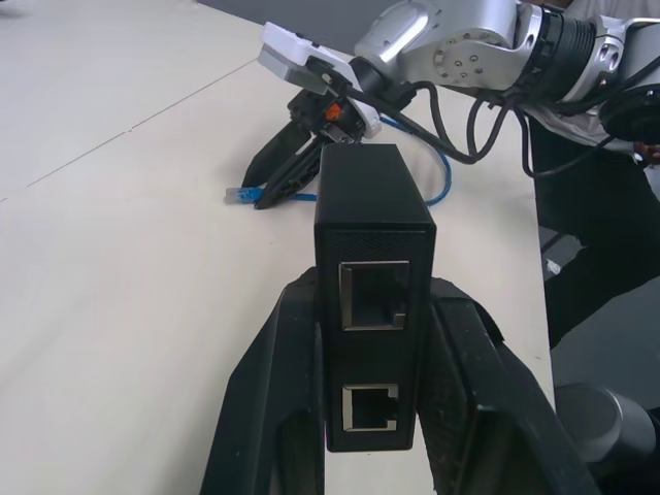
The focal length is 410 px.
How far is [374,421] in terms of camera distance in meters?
0.083

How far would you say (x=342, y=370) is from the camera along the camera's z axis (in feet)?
0.255

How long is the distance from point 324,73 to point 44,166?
21.9cm

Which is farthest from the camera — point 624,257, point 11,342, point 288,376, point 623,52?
point 624,257

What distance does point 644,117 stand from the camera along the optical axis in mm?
282

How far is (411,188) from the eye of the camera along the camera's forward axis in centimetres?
8.3

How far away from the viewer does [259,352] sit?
0.223 ft

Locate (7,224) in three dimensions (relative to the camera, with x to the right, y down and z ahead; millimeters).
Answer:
(-206, -16, 256)

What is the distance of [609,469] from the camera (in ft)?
1.192

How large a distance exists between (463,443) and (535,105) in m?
0.320

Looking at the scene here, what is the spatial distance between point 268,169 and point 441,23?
16.5 centimetres

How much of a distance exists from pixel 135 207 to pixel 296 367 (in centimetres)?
27.2

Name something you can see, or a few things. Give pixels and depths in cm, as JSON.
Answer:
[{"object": "small black box", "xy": [371, 299], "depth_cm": 7.2}]

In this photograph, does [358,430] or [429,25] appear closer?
[358,430]

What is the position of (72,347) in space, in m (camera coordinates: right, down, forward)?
(-0.134, 0.051, 0.210)

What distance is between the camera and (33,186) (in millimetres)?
285

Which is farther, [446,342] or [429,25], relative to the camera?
[429,25]

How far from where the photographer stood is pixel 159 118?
1.266 feet
